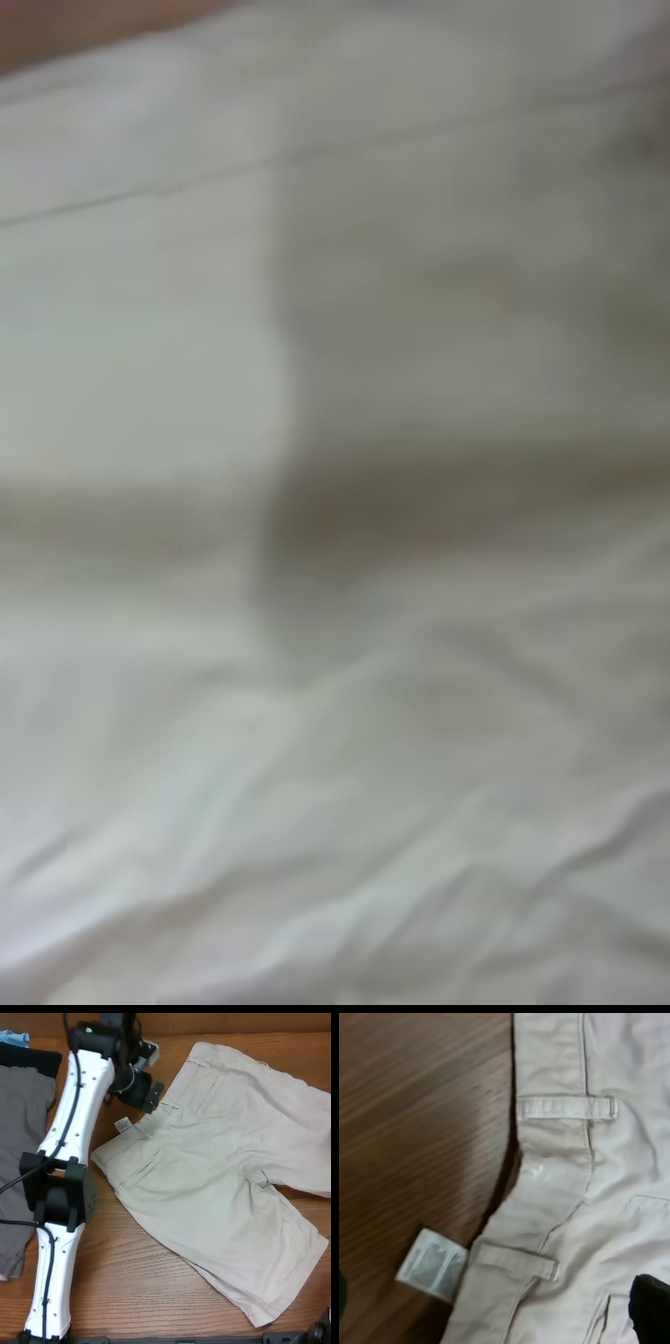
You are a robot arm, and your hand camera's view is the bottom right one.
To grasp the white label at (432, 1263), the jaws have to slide left.
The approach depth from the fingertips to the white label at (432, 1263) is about 7.8 centimeters.
